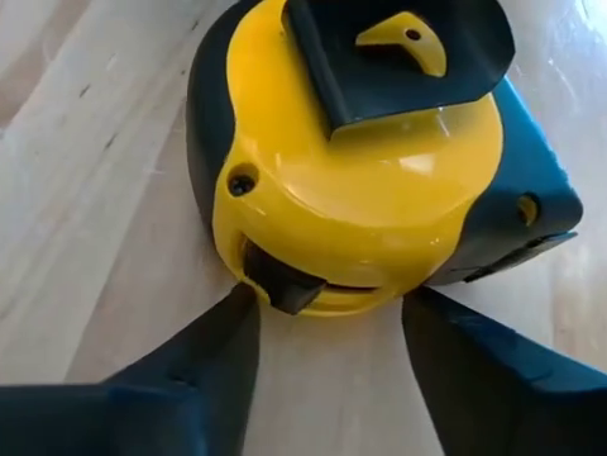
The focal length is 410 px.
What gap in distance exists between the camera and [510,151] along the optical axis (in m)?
0.090

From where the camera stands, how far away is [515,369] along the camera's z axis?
0.203 ft

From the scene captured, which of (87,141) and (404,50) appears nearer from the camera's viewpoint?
(404,50)

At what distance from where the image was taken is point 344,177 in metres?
0.079

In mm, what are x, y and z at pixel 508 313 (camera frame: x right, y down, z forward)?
(63, 26, 127)

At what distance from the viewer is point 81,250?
10.8 cm

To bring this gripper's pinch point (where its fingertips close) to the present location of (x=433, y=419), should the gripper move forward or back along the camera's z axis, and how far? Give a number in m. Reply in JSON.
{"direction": "back", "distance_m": 0.021}

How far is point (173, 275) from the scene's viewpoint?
110 mm

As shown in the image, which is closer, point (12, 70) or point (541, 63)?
point (12, 70)

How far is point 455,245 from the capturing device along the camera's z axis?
8.4 cm

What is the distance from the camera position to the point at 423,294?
3.79 inches

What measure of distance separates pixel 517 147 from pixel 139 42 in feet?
0.413

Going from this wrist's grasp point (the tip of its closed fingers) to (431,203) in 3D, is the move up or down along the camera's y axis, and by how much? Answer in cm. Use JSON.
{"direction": "up", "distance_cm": 2.4}

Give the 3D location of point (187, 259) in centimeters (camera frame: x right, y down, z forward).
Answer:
(-3.2, 0.9, 11.3)

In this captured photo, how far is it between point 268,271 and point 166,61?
0.094 metres

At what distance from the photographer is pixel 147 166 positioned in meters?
0.123

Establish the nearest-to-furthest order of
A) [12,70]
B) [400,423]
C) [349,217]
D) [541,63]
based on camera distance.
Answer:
[349,217] < [400,423] < [12,70] < [541,63]

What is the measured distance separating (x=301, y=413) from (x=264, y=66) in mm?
82

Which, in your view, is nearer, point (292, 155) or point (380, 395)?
point (292, 155)

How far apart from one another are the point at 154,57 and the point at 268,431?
0.406ft

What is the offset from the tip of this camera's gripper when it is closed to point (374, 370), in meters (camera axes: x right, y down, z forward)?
(0.011, 0.020, 0.002)

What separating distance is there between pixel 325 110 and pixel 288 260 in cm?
3.0

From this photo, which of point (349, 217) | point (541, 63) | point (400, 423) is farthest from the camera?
point (541, 63)

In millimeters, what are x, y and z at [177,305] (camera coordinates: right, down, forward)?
(-33, 21, 107)

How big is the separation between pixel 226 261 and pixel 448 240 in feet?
0.163

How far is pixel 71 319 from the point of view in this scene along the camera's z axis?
0.330 feet

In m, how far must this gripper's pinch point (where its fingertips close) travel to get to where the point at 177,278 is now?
0.043
